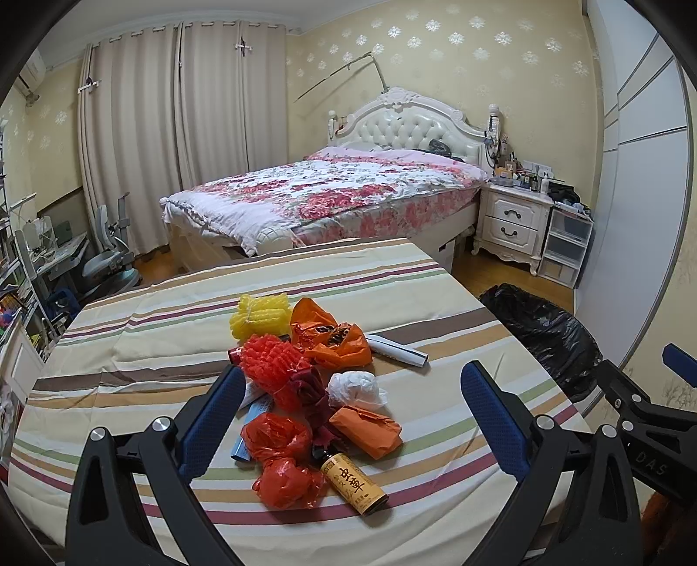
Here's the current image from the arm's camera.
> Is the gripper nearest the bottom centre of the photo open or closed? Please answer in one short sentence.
The gripper is open.
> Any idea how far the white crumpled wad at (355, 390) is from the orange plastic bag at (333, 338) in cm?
6.6
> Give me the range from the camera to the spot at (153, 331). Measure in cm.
31.7
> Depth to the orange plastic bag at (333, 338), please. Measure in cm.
25.9
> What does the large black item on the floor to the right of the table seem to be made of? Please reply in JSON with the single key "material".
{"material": "plastic"}
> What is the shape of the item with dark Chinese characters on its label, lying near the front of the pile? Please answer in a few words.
Cylindrical
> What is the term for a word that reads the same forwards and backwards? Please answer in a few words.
A palindrome
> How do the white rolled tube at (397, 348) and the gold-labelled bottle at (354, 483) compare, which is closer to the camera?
gold-labelled bottle
